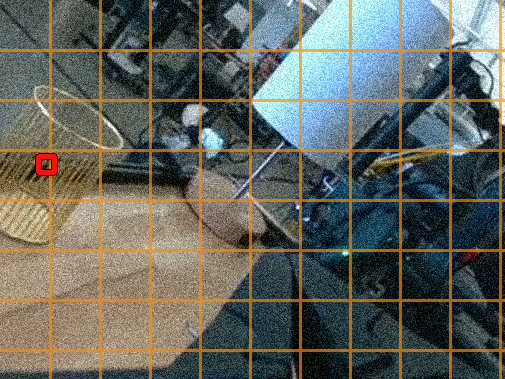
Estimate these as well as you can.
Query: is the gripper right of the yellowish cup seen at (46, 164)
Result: Yes.
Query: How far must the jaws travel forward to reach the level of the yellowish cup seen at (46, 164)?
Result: 24.6 cm.
